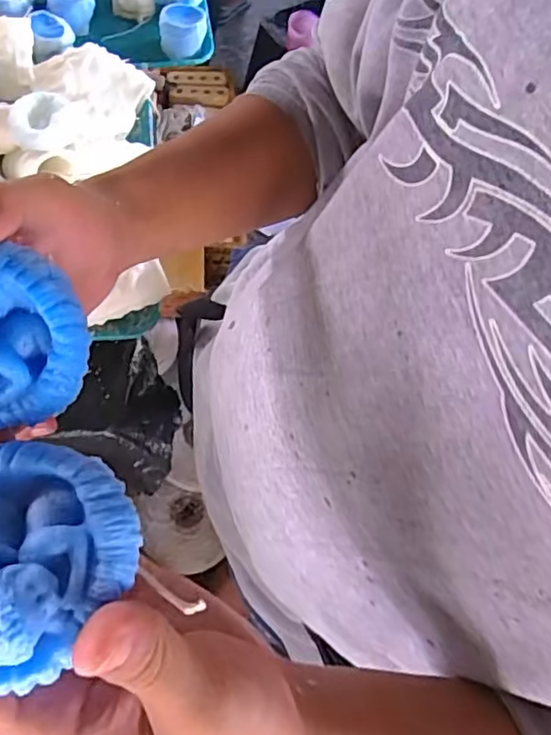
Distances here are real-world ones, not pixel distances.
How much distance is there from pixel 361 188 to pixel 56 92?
1.840 feet

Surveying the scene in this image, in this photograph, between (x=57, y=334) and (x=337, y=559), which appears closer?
(x=57, y=334)

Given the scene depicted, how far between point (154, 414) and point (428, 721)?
47.9cm

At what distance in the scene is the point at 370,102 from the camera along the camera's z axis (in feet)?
1.122

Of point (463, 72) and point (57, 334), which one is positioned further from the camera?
point (463, 72)

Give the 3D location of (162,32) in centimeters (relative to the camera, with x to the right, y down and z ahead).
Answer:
(-16.8, -51.2, 83.3)

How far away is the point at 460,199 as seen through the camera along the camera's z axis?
0.855ft

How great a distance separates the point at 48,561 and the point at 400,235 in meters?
0.202

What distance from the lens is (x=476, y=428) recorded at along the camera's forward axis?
0.279 metres

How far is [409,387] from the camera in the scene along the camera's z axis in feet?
0.991

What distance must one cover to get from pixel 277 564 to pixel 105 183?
10.52 inches

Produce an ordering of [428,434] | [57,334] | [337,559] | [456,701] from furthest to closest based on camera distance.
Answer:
1. [337,559]
2. [456,701]
3. [428,434]
4. [57,334]

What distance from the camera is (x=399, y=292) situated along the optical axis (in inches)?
11.74

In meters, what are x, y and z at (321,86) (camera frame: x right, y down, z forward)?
(0.030, -0.184, 0.380)

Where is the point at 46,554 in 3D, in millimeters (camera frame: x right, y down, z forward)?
(-75, 58, 200)

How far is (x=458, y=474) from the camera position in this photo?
0.291 m

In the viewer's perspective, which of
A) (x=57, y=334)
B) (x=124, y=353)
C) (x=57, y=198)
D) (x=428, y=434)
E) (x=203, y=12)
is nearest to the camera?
(x=57, y=334)

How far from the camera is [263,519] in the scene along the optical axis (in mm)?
421

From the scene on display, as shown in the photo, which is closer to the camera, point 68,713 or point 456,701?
point 68,713

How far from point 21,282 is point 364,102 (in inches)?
9.26

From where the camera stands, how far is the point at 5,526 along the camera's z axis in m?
0.205

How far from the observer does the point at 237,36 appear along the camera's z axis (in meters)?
1.824

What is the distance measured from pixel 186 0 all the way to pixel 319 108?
0.665m
